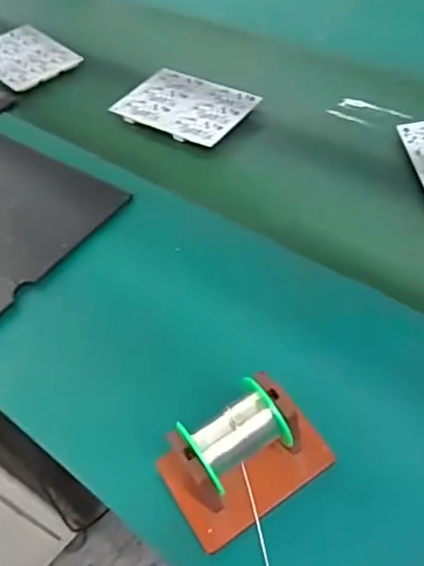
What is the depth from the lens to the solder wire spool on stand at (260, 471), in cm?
45.8
